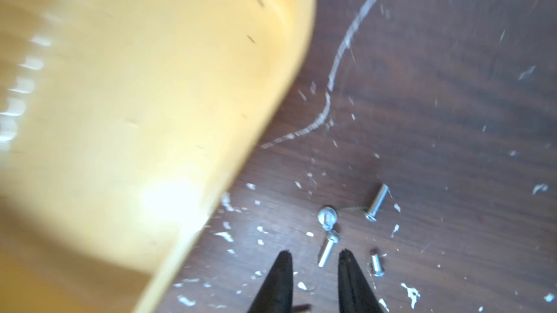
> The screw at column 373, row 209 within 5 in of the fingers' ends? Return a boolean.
true
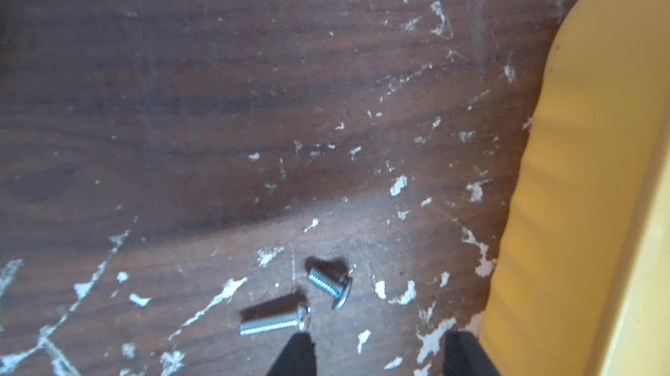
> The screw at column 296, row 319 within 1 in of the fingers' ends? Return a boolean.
false
